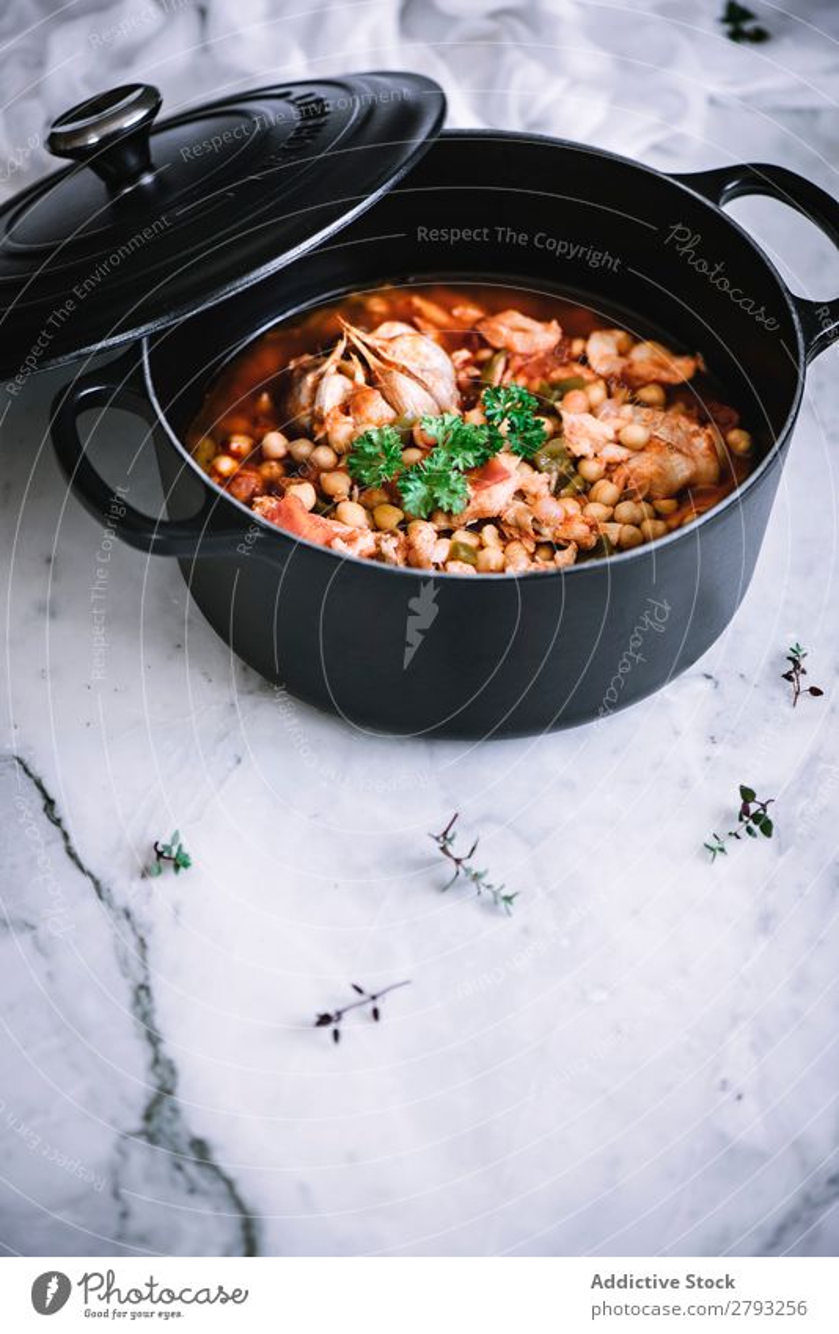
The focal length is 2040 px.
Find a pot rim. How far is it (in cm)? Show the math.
Location: (588, 563)
Endpoints: (206, 483), (800, 322)
Size in the image = √((800 − 206)² + (483 − 322)²) = 615 px
True size ≈ 21.7 cm
Distance = focal length × true size / size in the image = 2040 × 21.7 / 615 = 72.0 cm
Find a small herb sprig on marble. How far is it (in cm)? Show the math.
Location: (472, 869)
Endpoints: (439, 833), (511, 913)
Size in the image = √((511 − 439)² + (913 − 833)²) = 108 px
True size ≈ 4.1 cm
Distance = focal length × true size / size in the image = 2040 × 4.1 / 108 = 77.4 cm
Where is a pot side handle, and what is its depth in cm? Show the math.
Location: (104, 495)
Endpoints: (68, 385), (190, 558)
Size in the image = √((190 − 68)² + (558 − 385)²) = 212 px
True size ≈ 7.6 cm
Distance = focal length × true size / size in the image = 2040 × 7.6 / 212 = 73.1 cm
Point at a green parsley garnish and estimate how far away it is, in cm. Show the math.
Location: (450, 450)
Endpoints: (360, 483), (534, 417)
Size in the image = √((534 − 360)² + (483 − 417)²) = 186 px
True size ≈ 7.6 cm
Distance = focal length × true size / size in the image = 2040 × 7.6 / 186 = 83.4 cm
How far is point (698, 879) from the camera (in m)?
0.788
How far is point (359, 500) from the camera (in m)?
0.836
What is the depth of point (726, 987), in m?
0.764
